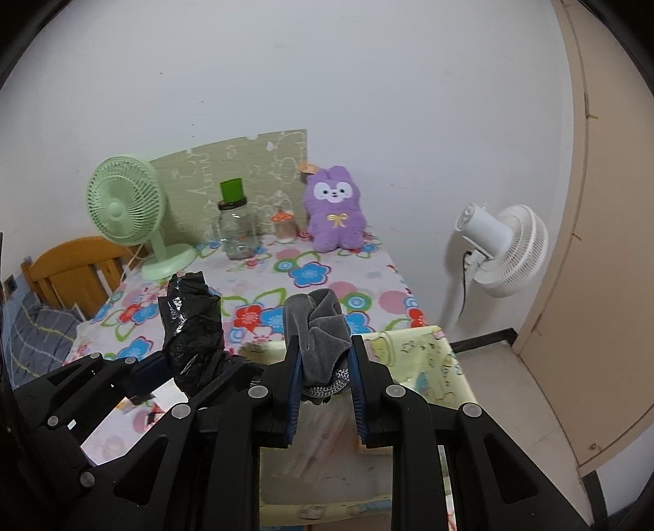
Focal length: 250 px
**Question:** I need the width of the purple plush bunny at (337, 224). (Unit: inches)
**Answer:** The purple plush bunny at (337, 224): about 4.8 in.

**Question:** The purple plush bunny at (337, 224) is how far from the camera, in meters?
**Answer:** 0.554 m, roughly.

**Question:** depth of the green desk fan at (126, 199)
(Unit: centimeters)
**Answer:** Around 38.0 cm.

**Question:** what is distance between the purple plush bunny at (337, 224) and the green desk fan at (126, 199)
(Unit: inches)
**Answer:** Looks like 18.6 in.

